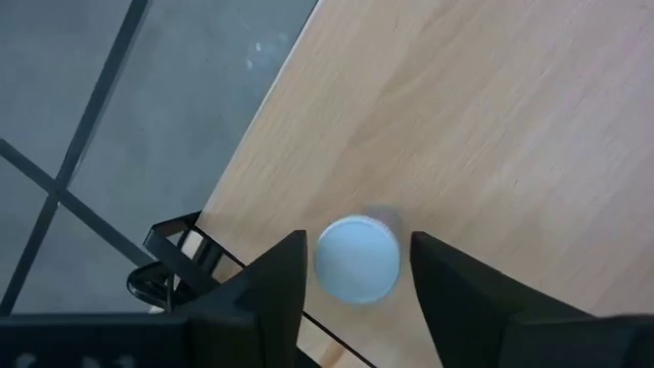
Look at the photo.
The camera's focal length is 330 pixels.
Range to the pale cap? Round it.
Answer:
4 in.
